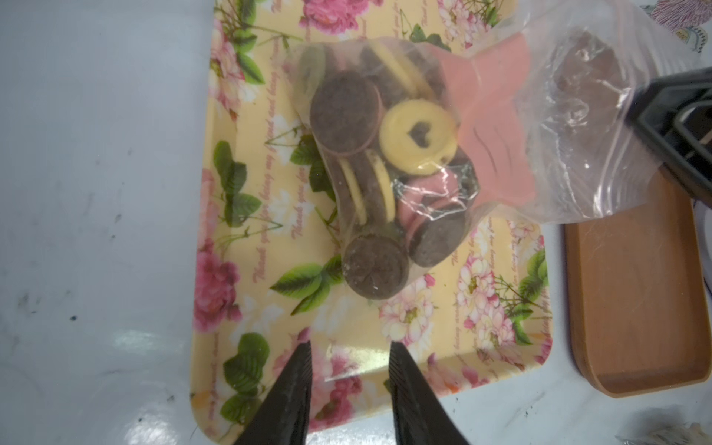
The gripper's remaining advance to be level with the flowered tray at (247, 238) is 1.5 inches.
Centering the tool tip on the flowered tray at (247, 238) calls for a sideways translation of 1.9 inches left.
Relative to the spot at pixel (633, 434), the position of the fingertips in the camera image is higher.
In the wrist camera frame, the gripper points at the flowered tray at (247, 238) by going up.
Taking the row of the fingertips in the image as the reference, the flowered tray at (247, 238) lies above it.
